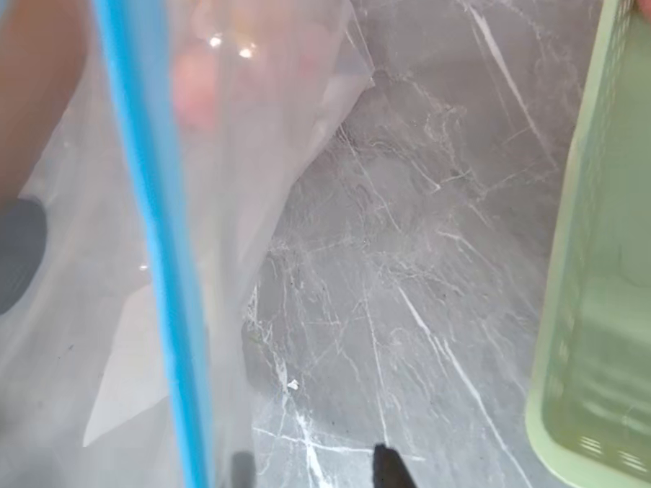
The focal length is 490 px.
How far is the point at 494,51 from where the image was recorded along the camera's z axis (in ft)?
1.066

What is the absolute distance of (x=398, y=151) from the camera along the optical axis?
1.105 ft

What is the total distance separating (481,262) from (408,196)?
0.063 m

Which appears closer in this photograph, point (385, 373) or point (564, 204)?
point (564, 204)

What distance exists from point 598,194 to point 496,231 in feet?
0.186

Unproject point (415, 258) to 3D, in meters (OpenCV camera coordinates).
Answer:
(0.056, 0.007, 0.311)

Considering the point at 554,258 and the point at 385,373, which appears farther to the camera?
the point at 385,373

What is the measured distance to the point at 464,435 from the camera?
27.5 cm

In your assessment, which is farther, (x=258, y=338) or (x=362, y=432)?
(x=258, y=338)

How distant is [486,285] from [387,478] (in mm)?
217

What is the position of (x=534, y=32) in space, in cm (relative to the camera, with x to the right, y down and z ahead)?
(13.9, -13.2, 31.6)

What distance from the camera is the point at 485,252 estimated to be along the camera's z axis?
293 millimetres

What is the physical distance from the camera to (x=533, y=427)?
188 millimetres

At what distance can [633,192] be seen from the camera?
26.5 cm

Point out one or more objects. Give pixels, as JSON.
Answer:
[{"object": "basket", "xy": [603, 153]}]

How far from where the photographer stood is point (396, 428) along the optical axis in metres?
0.291

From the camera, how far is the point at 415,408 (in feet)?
0.949

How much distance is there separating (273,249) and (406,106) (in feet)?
0.448
